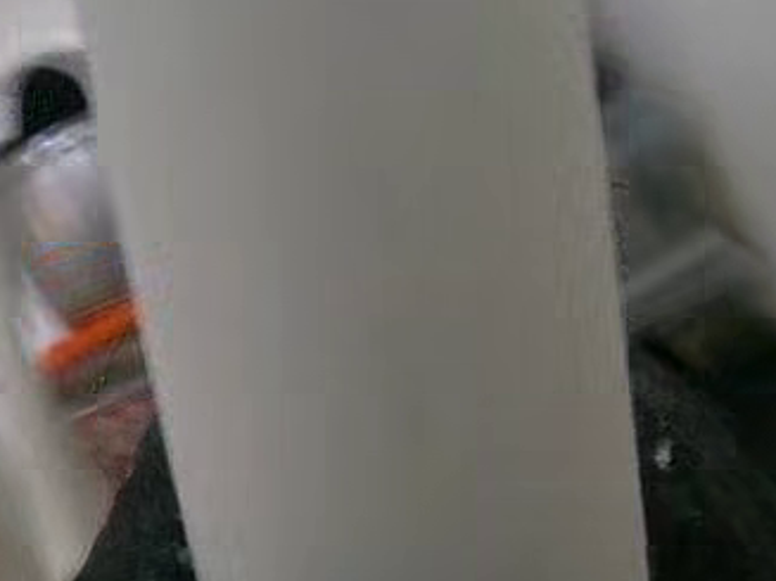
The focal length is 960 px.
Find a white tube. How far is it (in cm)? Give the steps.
Pixel: (350, 129)
Endpoints: (157, 381), (619, 324)
Span in pixels = √((619 - 157)² + (381 - 324)²) = 466 px
Real span ≈ 3.0 cm
Distance = focal length × real span / span in pixels = 960 × 3.0 / 466 = 6.2 cm
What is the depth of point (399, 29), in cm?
5.9
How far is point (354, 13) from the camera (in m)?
0.059
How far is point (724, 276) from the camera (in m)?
0.846
